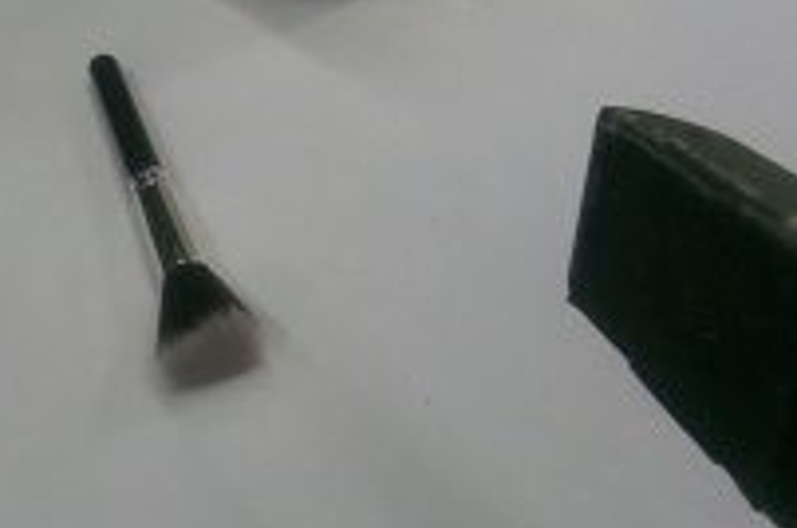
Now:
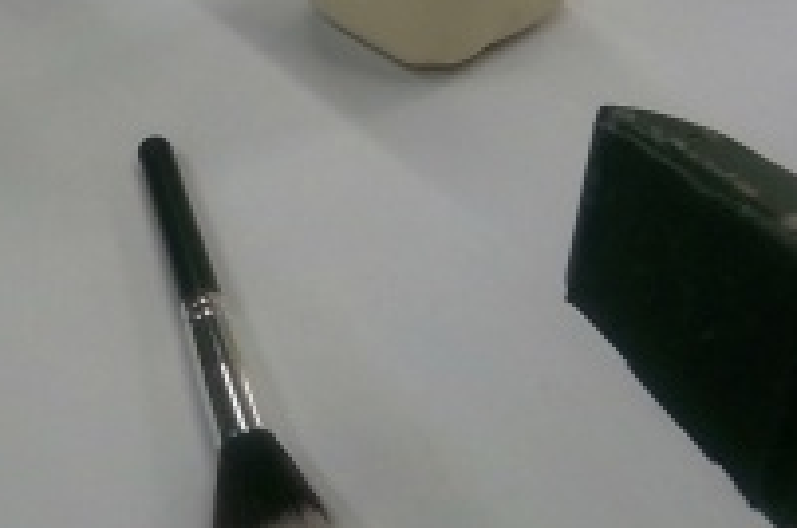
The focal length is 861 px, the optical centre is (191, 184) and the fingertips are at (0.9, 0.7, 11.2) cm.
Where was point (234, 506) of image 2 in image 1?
[173, 312]
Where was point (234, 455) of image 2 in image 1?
[173, 278]
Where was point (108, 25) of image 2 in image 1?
out of view
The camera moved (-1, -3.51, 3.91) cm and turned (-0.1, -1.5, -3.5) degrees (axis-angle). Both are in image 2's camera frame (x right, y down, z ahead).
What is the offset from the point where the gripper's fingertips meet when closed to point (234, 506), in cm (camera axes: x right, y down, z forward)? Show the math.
Same point in image 1: (173, 312)
Lens distortion: small
Without the rotation = (173, 312) rotated by (0.1, 1.5, 3.5) degrees = (188, 310)
Disparity in y = 310 - 506 = -196 px
Pixels from centre = 310 - 184 = 126 px
Depth = (focal length * move down - pixels from centre * move ahead) / disparity = (861 * (-3.51) - 126 * 3.91) / (-196) = (-3022.11 - 492.66) / (-196) = -3514.77 / (-196) = 17.9 cm
Right of the camera = (x - centre x) * depth / focal length = (234 - 191) * 17.9 / 861 = 0.9 cm
Down from the camera = (y - centre y) * depth / focal length = (506 - 184) * 17.9 / 861 = 6.7 cm
Offset = (right, down, depth) - fingertips = (0.9, 6.7, 17.9) - (0.9, 0.7, 11.2) = (0.0, 6.0, 6.7) cm
Between the fingers? no
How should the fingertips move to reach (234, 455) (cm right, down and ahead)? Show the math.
Same point in image 1: (173, 278)
Lens distortion: small
Without the rotation = (173, 278) rotated by (0.1, 1.5, 3.5) degrees = (190, 276)
Disparity in y = 276 - 455 = -179 px
Pixels from centre = 276 - 184 = 92 px
Depth = (focal length * move down - pixels from centre * move ahead) / disparity = (861 * (-3.51) - 92 * 3.91) / (-179) = (-3022.11 - 359.72) / (-179) = -3381.83 / (-179) = 18.9 cm
Right of the camera = (x - centre x) * depth / focal length = (234 - 191) * 18.9 / 861 = 0.9 cm
Down from the camera = (y - centre y) * depth / focal length = (455 - 184) * 18.9 / 861 = 5.9 cm
Offset = (right, down, depth) - fingertips = (0.9, 5.9, 18.9) - (0.9, 0.7, 11.2) = (0.0, 5.2, 7.7) cm
Between the fingers? no
